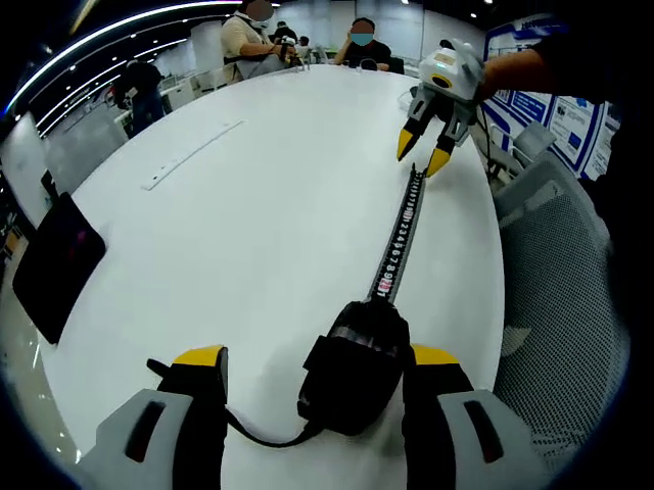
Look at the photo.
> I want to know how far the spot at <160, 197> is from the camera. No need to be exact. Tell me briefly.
The camera sees the spot at <160, 197> at a depth of 0.29 m.
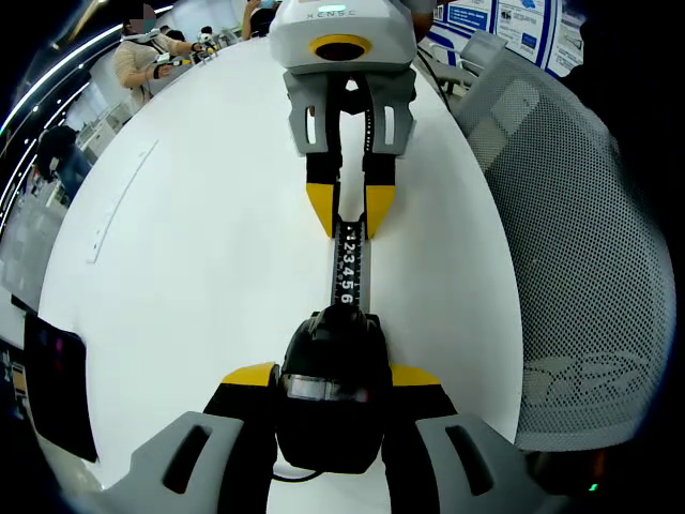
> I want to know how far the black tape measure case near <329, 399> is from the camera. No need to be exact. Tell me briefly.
The camera sees the black tape measure case near <329, 399> at a depth of 0.07 m.
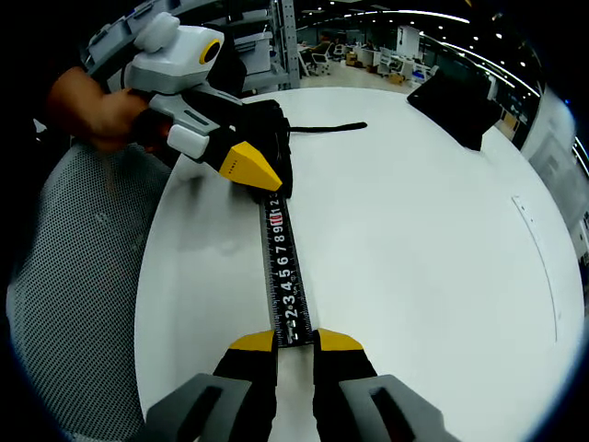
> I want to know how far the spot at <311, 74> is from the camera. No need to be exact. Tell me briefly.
The camera sees the spot at <311, 74> at a depth of 2.80 m.
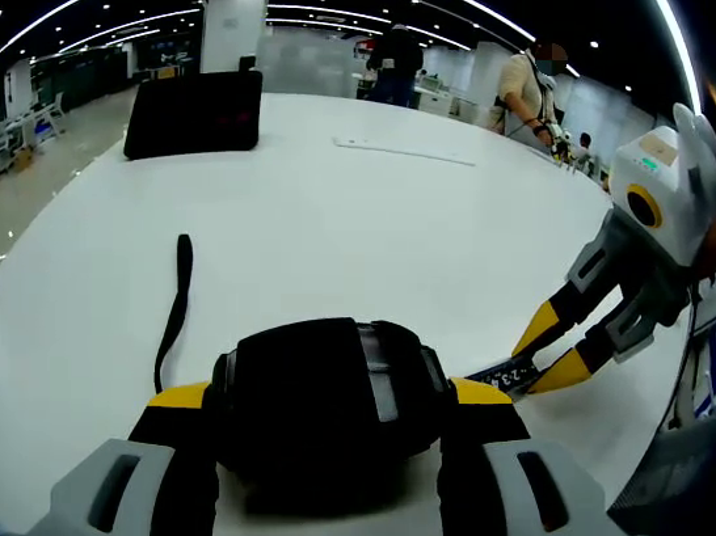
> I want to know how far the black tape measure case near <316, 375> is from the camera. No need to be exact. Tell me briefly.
The camera sees the black tape measure case near <316, 375> at a depth of 0.07 m.
